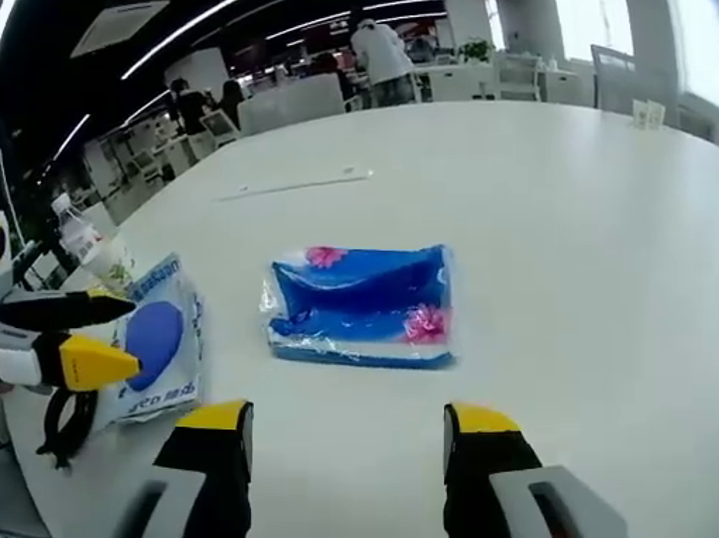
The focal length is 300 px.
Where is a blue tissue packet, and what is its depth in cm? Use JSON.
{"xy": [341, 306], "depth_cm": 21.1}
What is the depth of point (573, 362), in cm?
13.9
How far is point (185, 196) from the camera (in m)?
0.626
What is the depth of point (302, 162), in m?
0.544
